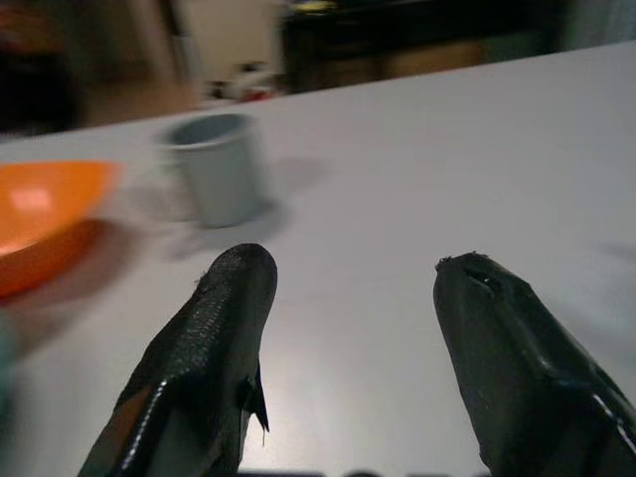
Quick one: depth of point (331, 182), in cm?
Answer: roughly 40.5 cm
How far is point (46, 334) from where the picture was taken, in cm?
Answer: roughly 27.9 cm
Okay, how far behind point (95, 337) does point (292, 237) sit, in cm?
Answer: roughly 6.7 cm
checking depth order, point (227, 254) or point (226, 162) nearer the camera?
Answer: point (227, 254)
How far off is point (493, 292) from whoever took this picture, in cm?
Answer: roughly 7.6 cm
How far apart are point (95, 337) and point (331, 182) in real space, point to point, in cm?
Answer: roughly 24.3 cm
